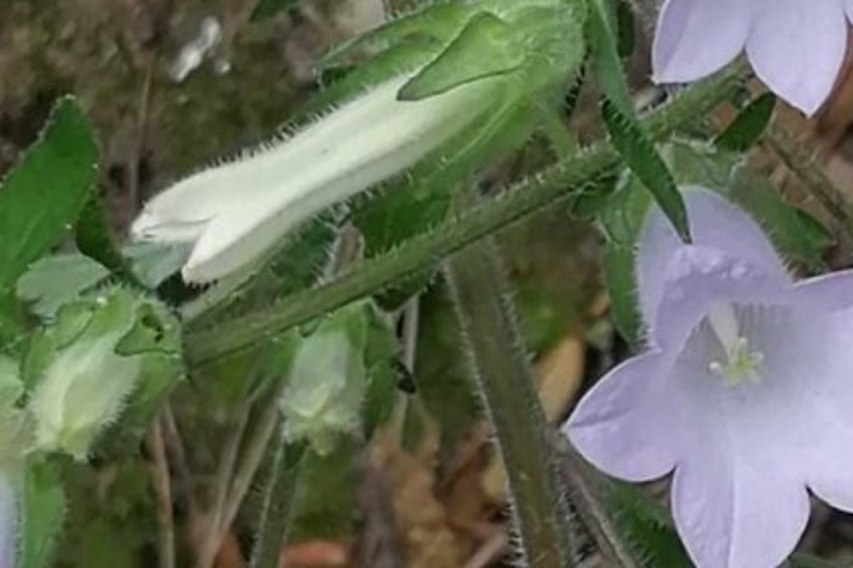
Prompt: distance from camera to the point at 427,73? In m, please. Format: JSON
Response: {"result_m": 0.29}

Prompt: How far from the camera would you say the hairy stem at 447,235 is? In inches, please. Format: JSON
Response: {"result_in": 12}

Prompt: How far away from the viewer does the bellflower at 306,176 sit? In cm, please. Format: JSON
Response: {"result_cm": 28}

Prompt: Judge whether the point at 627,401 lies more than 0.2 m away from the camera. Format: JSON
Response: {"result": true}

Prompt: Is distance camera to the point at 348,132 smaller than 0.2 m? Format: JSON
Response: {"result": false}

